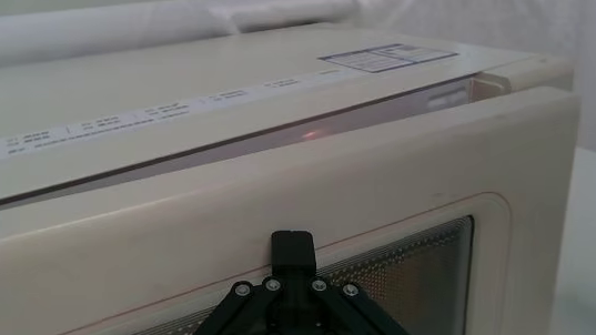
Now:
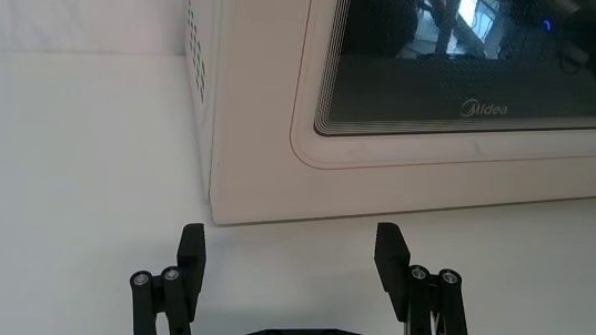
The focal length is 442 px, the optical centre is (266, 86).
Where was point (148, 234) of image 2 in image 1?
out of view
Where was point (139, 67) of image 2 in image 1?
out of view
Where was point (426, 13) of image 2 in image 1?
out of view
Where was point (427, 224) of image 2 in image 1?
out of view
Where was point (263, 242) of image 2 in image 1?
out of view
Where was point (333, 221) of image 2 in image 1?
out of view
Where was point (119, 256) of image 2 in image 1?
out of view
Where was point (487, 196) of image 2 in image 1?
out of view
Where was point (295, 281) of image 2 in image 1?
out of view
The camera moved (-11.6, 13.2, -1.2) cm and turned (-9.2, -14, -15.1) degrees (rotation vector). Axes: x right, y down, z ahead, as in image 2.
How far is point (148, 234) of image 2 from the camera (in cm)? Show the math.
In image 1: out of view, so can't triangulate
Depth by eye ~ 27.3 cm
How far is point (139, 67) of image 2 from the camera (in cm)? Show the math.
In image 1: out of view, so can't triangulate
Depth by eye ~ 49.5 cm
